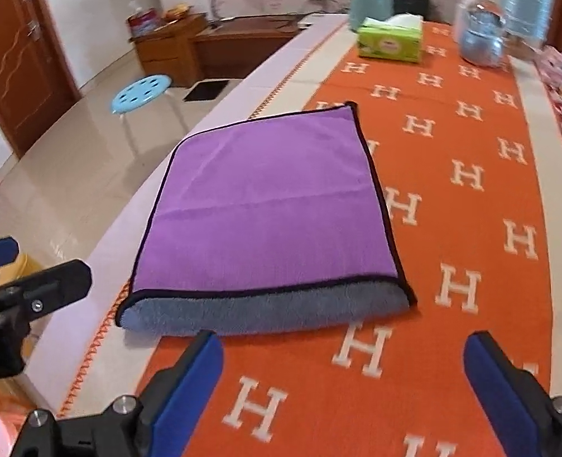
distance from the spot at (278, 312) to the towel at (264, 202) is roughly 152 millimeters
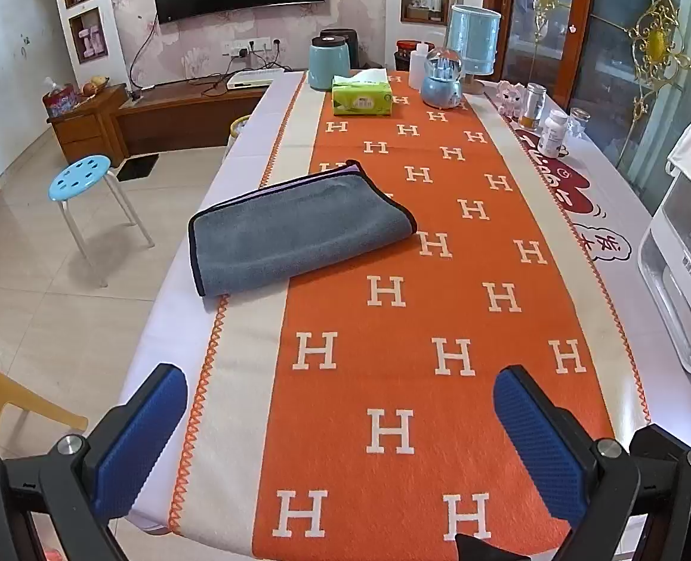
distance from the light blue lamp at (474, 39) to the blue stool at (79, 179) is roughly 1494 millimeters
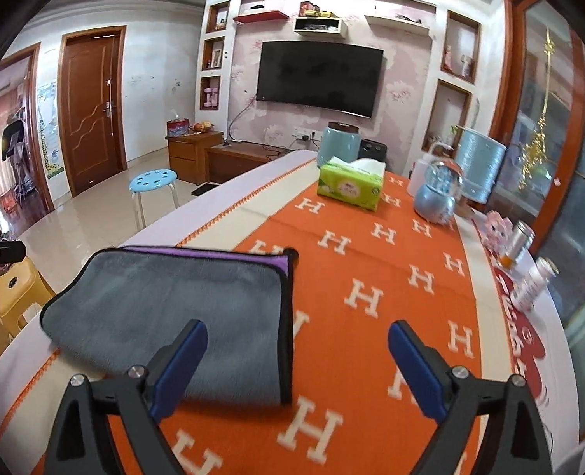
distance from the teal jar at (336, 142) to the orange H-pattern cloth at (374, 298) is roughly 456 millimeters
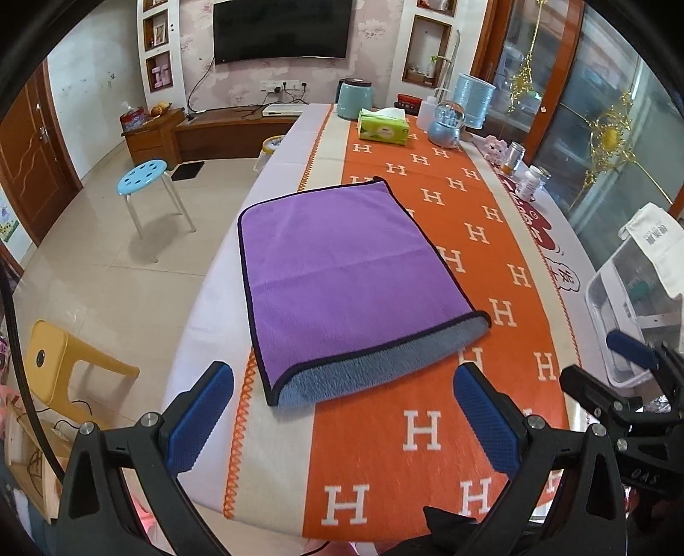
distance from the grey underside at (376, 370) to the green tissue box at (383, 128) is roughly 618 millimeters
